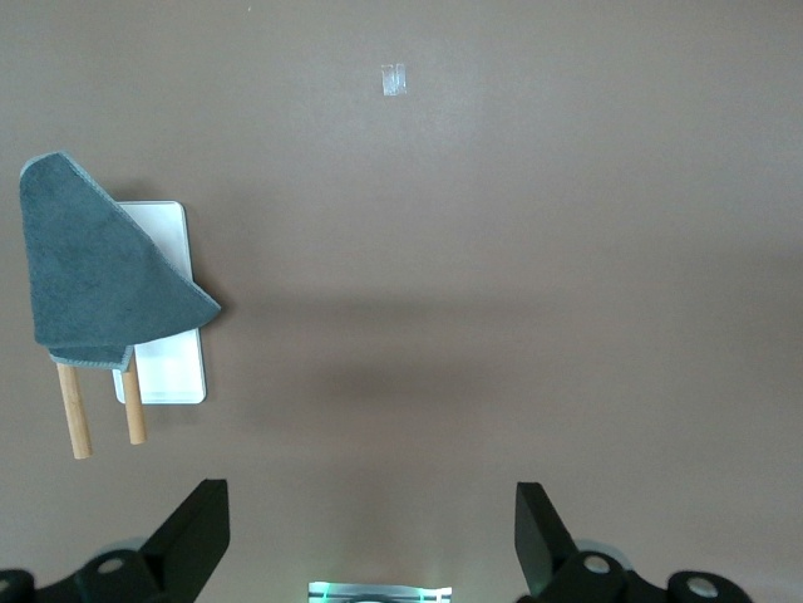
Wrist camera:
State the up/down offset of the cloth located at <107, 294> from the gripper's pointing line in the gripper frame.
1.9 inches up
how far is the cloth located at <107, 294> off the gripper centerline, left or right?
10.3 inches to the left
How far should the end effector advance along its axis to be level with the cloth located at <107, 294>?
11.1 inches
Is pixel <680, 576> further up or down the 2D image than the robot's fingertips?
down
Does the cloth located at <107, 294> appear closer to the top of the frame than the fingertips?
yes
